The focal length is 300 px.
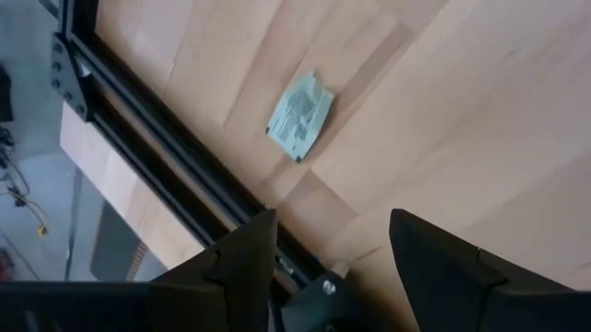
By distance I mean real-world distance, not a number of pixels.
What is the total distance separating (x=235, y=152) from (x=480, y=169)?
0.552ft

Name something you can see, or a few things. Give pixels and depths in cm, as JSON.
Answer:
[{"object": "black frame rail", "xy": [166, 166], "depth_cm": 26.7}]

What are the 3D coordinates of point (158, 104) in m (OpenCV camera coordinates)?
(-0.122, -0.056, 0.259)

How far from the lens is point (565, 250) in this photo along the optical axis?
0.156 metres

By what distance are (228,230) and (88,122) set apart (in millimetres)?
171

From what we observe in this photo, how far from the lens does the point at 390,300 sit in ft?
0.712

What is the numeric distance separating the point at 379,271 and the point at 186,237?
181 mm

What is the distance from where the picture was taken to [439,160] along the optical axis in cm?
17.0

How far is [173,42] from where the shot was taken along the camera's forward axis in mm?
232

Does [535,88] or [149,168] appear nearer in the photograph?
[535,88]

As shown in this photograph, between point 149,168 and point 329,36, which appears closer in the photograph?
point 329,36

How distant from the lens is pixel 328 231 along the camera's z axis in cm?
22.3

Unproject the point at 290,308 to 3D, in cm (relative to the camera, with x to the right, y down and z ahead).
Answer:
(-0.6, 11.0, 23.5)

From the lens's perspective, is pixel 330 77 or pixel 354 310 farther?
pixel 354 310

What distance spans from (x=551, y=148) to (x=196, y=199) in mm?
248

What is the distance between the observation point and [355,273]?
22.4cm

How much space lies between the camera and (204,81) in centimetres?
23.1

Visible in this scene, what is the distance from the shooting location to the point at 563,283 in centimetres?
16.1
